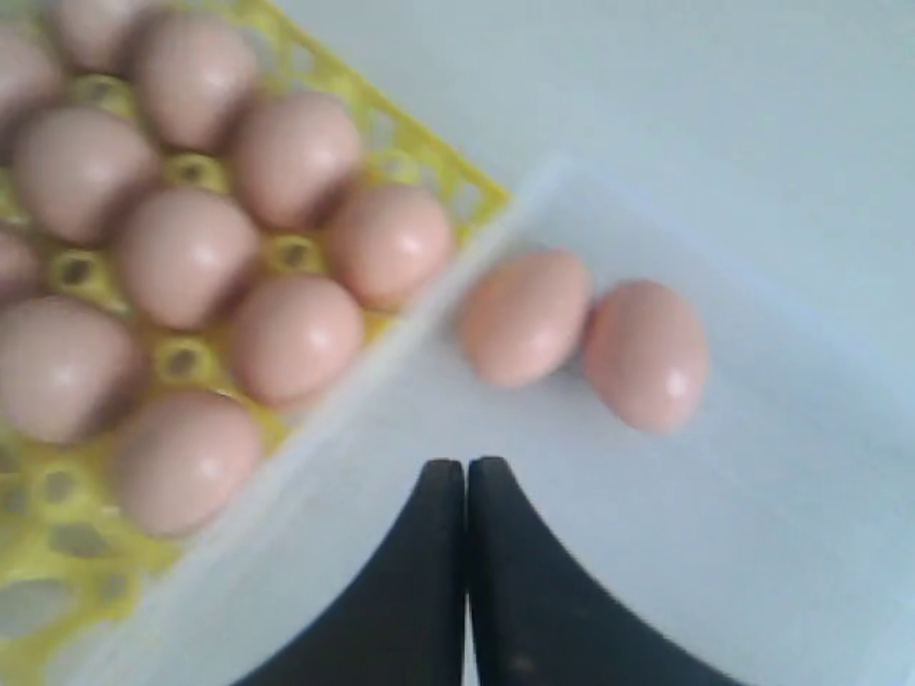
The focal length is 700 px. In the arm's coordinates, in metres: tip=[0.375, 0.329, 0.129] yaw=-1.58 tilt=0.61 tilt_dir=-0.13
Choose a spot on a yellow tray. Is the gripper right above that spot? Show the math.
Yellow tray: at (65, 539)
Where the gripper would land: (415, 504)
Gap right in the image: about -0.110 m
Gap up in the image: about -0.012 m
Image right, in the arm's axes = (cos(yaw), sin(yaw)) = (cos(-1.58), sin(-1.58)) = (-0.009, -1.000)
Image up, in the arm's axes = (-sin(yaw), cos(yaw)) = (1.000, -0.009)
Move = gap right * image right + gap up * image up = -0.110 * (-0.009, -1.000) + (-0.012) * (1.000, -0.009) = (-0.011, 0.110) m
New position = tip + move = (0.375, 0.329) + (-0.011, 0.110) = (0.364, 0.439) m
Distance to move = sqrt((-0.011)^2 + 0.110^2) = 0.111 m
Lined up (within 0.02 m)? 0.111 >= 0.02, so no
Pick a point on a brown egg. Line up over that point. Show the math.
Brown egg: at (646, 350)
Where the gripper would land: (415, 504)
Gap right in the image: about 0.076 m
Gap up in the image: about 0.052 m
Image right, in the arm's axes = (cos(yaw), sin(yaw)) = (cos(-1.58), sin(-1.58)) = (-0.009, -1.000)
Image up, in the arm's axes = (-sin(yaw), cos(yaw)) = (1.000, -0.009)
Move = gap right * image right + gap up * image up = 0.076 * (-0.009, -1.000) + 0.052 * (1.000, -0.009) = (0.051, -0.076) m
New position = tip + move = (0.375, 0.329) + (0.051, -0.076) = (0.426, 0.253) m
Distance to move = sqrt(0.051^2 + (-0.076)^2) = 0.092 m
Already lined up (within 0.02 m)? 0.092 >= 0.02, so no
